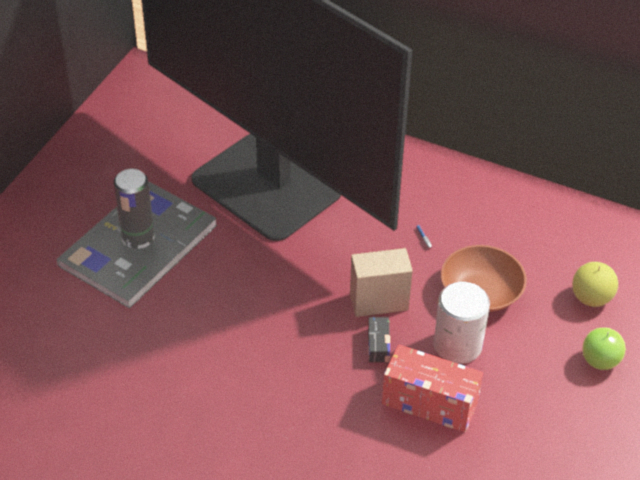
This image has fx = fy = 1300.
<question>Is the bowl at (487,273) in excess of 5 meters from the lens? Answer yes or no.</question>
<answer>No</answer>
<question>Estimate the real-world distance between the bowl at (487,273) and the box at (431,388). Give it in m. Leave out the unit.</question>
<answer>0.31</answer>
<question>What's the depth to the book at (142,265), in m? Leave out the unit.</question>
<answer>2.06</answer>
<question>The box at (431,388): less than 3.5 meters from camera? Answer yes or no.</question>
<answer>Yes</answer>
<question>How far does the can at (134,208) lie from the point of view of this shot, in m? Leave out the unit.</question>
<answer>2.01</answer>
